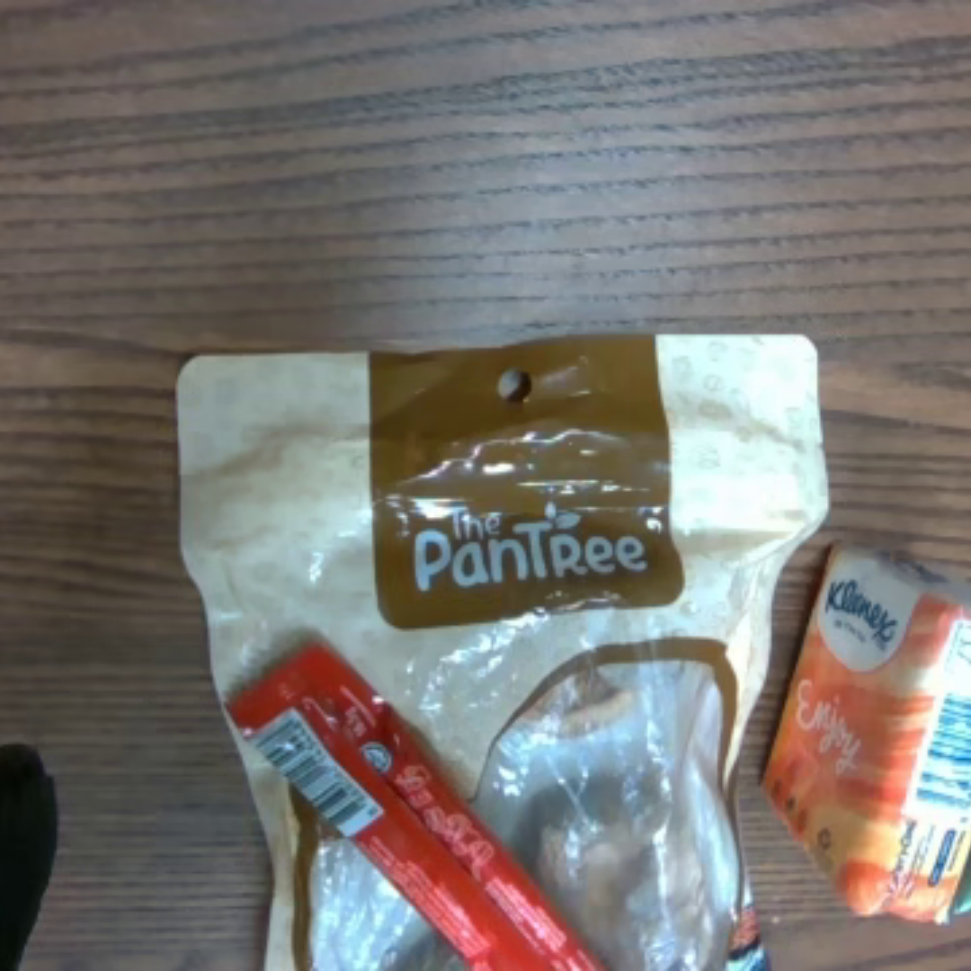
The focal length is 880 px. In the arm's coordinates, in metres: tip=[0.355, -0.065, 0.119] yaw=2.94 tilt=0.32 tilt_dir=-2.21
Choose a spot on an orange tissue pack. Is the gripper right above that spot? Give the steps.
Orange tissue pack: pixel (918, 651)
Spot straight below the gripper: (437, 560)
Gap right in the image ≈ 0.103 m
Gap up in the image ≈ -0.017 m
Image right, in the arm's axes = (cos(yaw), sin(yaw)) = (cos(2.94), sin(2.94)) = (-0.980, 0.200)
Image up, in the arm's axes = (-sin(yaw), cos(yaw)) = (-0.200, -0.980)
Move = gap right × image right + gap up × image up = 0.103 × (-0.980, 0.200) + (-0.017) × (-0.200, -0.980) = (-0.098, 0.037) m
Target = tip + move = (0.355, -0.065) + (-0.098, 0.037) = (0.257, -0.028) m
Length of the move = √((-0.098)² + 0.037²) = 0.105 m
Lined up (within 0.02 m)? 0.105 ≥ 0.02, so no
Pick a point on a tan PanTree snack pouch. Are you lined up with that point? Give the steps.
Tan PanTree snack pouch: pixel (511, 516)
Spot straight below the gripper: (437, 560)
Gap right in the image ≈ 0.018 m
Gap up in the image ≈ 0.009 m
Image right, in the arm's axes = (cos(yaw), sin(yaw)) = (cos(2.94), sin(2.94)) = (-0.980, 0.200)
Image up, in the arm's axes = (-sin(yaw), cos(yaw)) = (-0.200, -0.980)
Move = gap right × image right + gap up × image up = 0.018 × (-0.980, 0.200) + 0.009 × (-0.200, -0.980) = (-0.019, -0.005) m
Target = tip + move = (0.355, -0.065) + (-0.019, -0.005) = (0.336, -0.070) m
Length of the move = √((-0.019)² + (-0.005)²) = 0.01965 m
Lined up (within 0.02 m)? 0.01965 < 0.02, so yes
